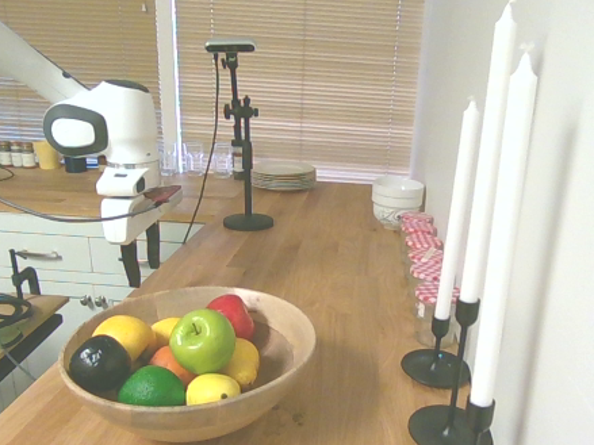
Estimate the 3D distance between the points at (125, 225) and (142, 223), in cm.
7.1
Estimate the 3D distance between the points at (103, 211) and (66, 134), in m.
0.136
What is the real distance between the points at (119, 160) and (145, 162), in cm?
4.1
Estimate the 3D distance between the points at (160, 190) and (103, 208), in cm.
16.5
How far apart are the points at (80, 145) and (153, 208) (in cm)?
16.9
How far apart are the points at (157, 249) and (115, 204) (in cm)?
18.3
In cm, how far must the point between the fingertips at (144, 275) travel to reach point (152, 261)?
4.2
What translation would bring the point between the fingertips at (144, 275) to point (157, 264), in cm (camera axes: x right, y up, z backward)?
1.4, 1.9, -3.5
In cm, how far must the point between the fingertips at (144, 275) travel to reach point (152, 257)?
4.5
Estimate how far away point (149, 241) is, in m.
1.012
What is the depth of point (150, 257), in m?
1.023
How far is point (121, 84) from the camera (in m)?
0.848
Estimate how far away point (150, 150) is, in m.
0.897
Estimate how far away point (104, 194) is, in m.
0.852
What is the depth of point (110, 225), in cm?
85.6
